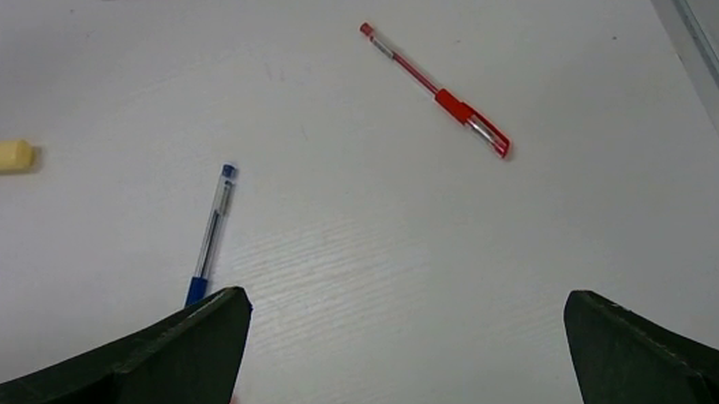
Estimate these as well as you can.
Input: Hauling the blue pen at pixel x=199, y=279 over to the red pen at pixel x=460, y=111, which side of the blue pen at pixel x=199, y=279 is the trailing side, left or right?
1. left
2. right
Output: 1
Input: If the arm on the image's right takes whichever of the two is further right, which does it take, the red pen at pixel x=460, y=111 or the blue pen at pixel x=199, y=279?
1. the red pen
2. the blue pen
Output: 1
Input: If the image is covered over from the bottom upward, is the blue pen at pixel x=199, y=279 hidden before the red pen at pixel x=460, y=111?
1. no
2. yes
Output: 2
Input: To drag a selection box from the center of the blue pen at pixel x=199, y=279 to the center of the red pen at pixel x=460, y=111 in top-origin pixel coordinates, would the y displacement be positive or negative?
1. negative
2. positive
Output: 1
